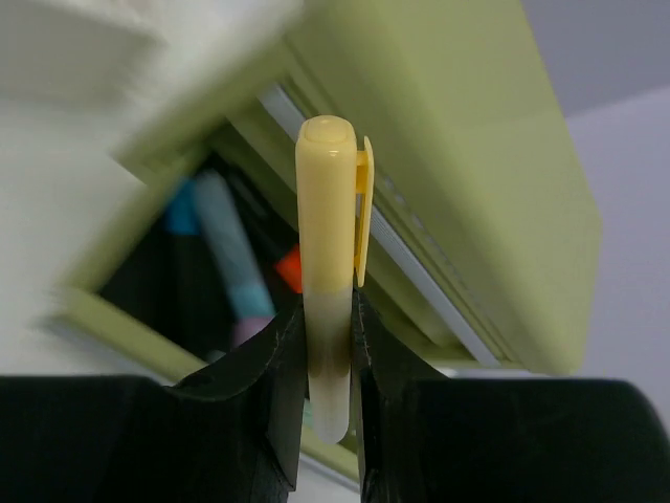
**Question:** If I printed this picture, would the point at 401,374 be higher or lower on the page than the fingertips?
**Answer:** lower

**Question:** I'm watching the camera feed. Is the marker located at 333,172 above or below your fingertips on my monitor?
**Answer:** above

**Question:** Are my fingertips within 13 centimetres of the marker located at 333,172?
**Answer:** yes

